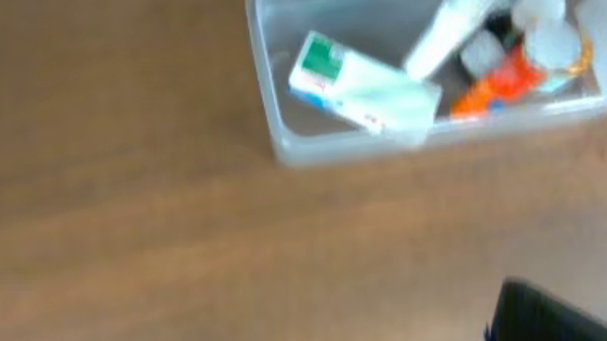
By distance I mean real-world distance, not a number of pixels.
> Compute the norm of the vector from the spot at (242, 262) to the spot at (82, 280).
12.7 centimetres
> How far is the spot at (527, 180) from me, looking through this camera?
47.7 centimetres
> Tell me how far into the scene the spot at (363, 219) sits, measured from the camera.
44.9 centimetres
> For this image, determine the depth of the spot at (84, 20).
45.7 centimetres
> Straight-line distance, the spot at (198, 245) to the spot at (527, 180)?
28.7 centimetres
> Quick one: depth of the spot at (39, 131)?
42.7 centimetres
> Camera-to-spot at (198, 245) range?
42.5 centimetres
